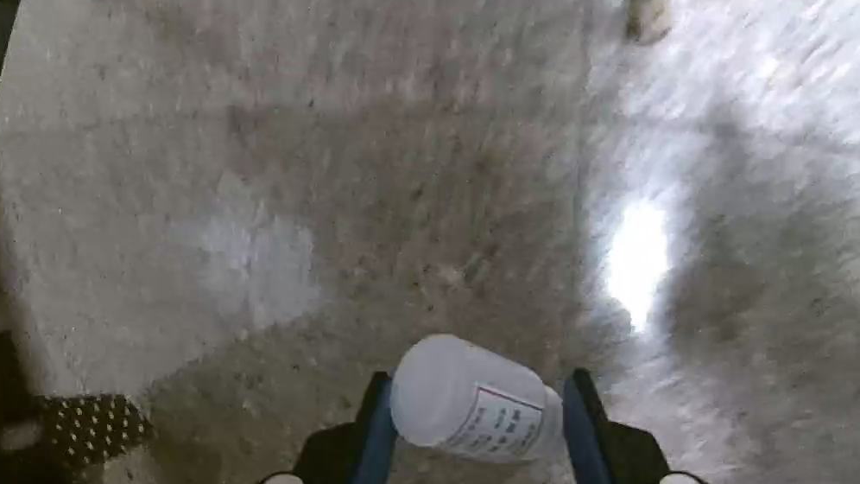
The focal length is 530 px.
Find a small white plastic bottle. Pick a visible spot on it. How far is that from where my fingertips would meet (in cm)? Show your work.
Where the fingertips would meet: pixel (477, 392), depth ≈ 13.1 cm
Small white plastic bottle: pixel (468, 401), depth ≈ 10.6 cm
Forward = object depth - fingertip depth = 10.6 - 13.1 = -2.5 cm
Right of the fingertips ≈ -0.2 cm
Down from the fingertips ≈ -0.5 cm
Distance = sqrt(forward^2 + right^2 + down^2) = sqrt((-2.5)^2 + (-0.2)^2 + (-0.5)^2) = 2.6 cm
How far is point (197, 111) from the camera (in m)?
0.315
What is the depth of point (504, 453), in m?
0.119
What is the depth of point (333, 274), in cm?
30.0
